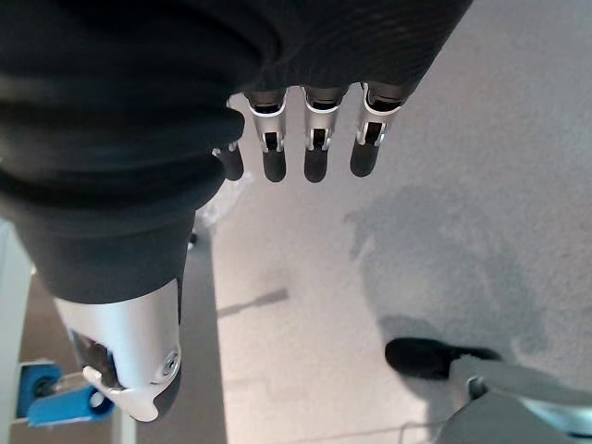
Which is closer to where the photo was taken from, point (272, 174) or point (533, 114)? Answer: point (272, 174)
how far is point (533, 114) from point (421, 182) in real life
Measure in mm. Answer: 228
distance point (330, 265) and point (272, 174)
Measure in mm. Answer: 420
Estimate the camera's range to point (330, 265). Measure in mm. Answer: 622
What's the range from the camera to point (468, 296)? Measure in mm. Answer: 528
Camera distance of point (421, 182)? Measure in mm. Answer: 586
